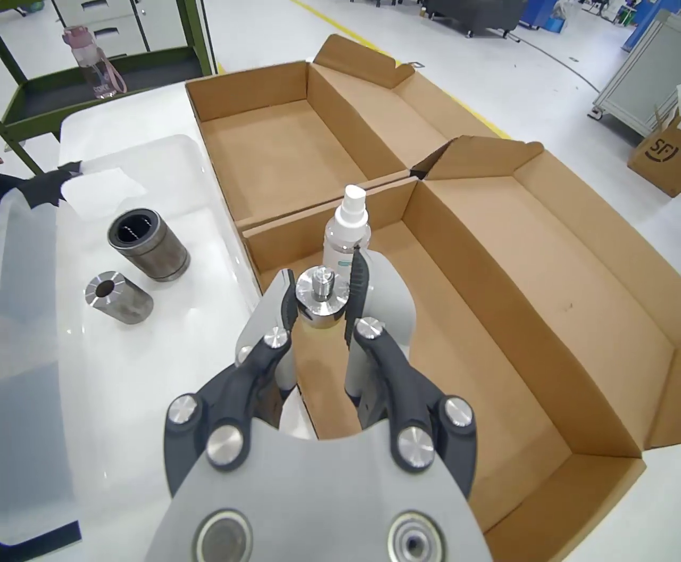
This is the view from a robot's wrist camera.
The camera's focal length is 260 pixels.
the polished bored cylinder @ (145, 237)_width	49 millimetres
foreground pick, the polished bored cylinder @ (145, 237) vs the bottle @ (348, 231)	the bottle
